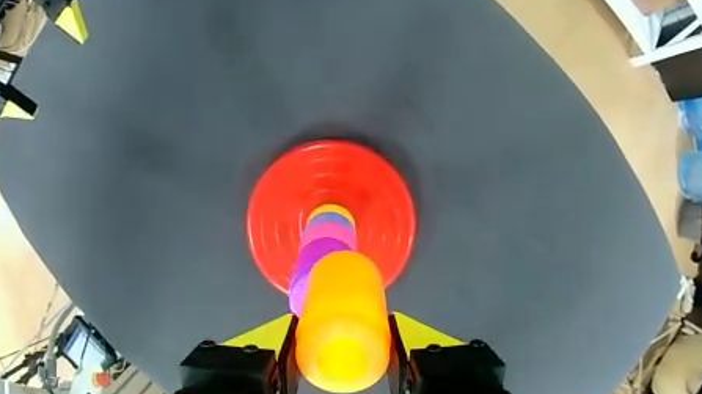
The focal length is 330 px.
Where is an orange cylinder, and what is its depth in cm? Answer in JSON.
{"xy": [344, 338], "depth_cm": 8.4}
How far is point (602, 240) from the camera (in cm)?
36.0
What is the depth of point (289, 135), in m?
0.334
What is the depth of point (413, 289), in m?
0.352
